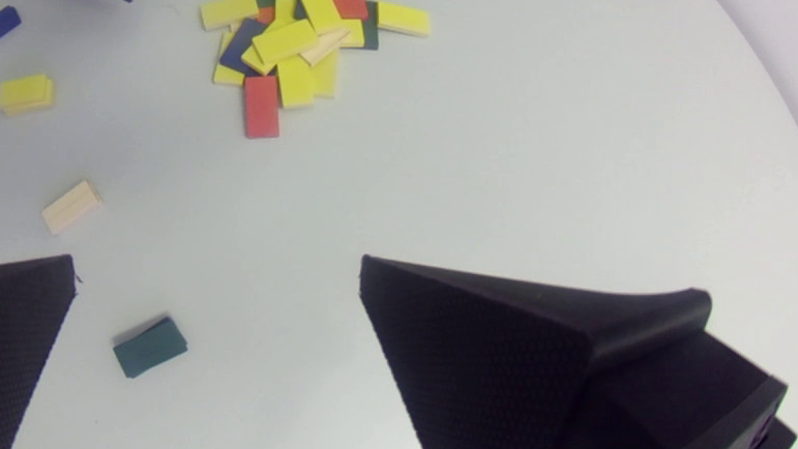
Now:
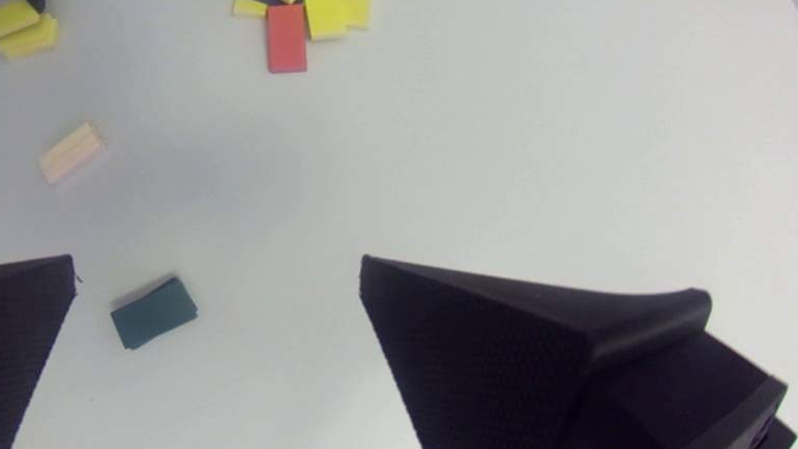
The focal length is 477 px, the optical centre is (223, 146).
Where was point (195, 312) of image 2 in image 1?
[186, 346]
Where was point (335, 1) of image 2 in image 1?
[305, 72]
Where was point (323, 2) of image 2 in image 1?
[294, 74]
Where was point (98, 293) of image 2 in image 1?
[100, 329]
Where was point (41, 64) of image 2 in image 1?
[39, 122]
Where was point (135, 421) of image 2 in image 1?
[135, 440]
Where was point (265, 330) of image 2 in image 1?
[245, 360]
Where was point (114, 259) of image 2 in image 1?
[112, 300]
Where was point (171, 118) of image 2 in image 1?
[160, 177]
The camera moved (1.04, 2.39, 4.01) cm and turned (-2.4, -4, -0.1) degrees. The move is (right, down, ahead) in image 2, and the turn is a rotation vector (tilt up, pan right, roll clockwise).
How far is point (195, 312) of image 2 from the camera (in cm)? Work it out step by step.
Match in image 1: (186, 346)
Lens distortion: too large to triangulate
Depth by eye ≈ 22.7 cm
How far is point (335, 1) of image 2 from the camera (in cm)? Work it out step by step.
Match in image 1: (305, 72)
Lens distortion: too large to triangulate
Depth by eye ≈ 27.0 cm
